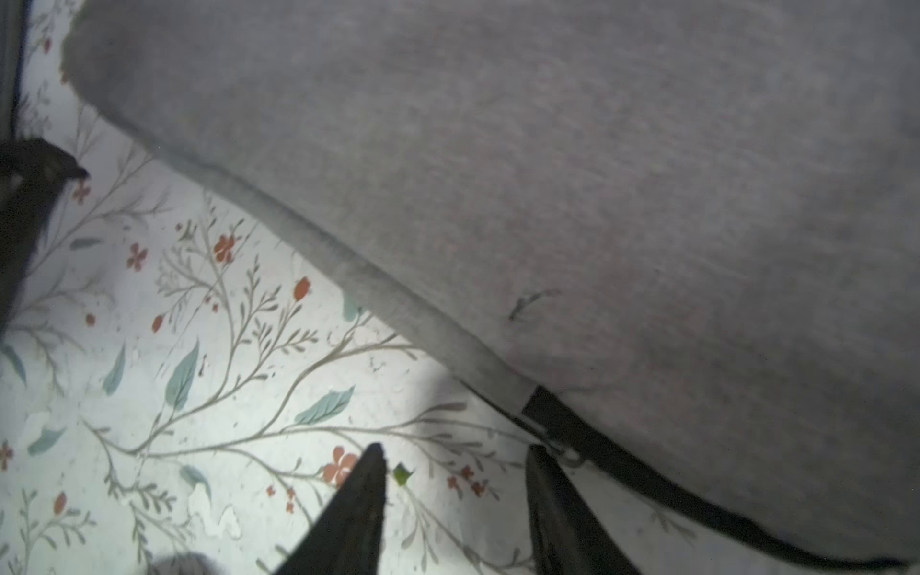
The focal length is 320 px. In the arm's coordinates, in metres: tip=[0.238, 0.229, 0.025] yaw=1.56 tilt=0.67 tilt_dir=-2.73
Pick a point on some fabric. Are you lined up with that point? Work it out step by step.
Fabric: pixel (611, 192)
Going straight down, the gripper lands at: (470, 451)
Gap right in the picture ≈ 0.042 m
Gap up in the picture ≈ 0.067 m
Picture right, in the arm's axes = (cos(yaw), sin(yaw)) = (cos(1.56), sin(1.56)) = (0.011, 1.000)
Picture up, in the arm's axes = (-sin(yaw), cos(yaw)) = (-1.000, 0.011)
Move = gap right * picture right + gap up * picture up = 0.042 * (0.011, 1.000) + 0.067 * (-1.000, 0.011) = (-0.067, 0.043) m
New position = tip + move = (0.238, 0.229) + (-0.067, 0.043) = (0.171, 0.272) m
Distance to move = sqrt((-0.067)^2 + 0.043^2) = 0.080 m
Lined up (within 0.02 m)? 0.080 >= 0.02, so no
